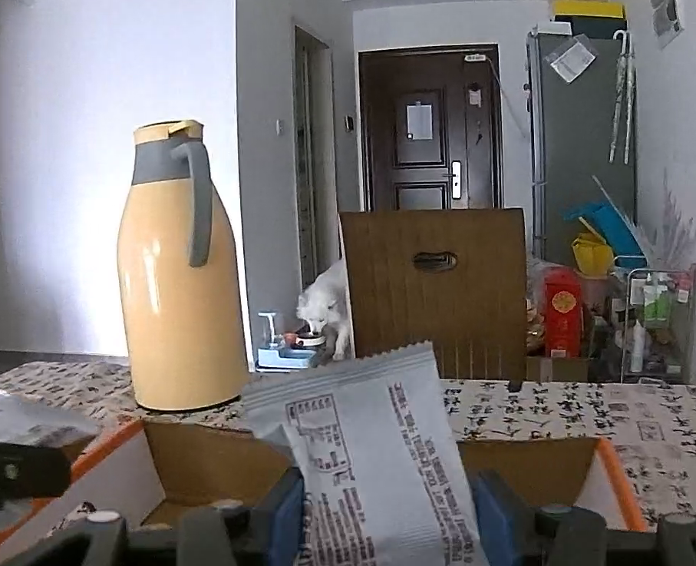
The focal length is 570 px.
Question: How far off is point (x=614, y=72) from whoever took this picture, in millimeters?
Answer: 2639 mm

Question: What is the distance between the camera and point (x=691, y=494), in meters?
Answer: 0.353 m

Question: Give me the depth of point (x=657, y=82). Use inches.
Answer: 84.9 in

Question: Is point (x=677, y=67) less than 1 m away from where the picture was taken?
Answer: no

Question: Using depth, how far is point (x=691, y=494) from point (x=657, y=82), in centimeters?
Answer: 236.2 cm

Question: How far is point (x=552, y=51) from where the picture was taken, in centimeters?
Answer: 272.7 cm

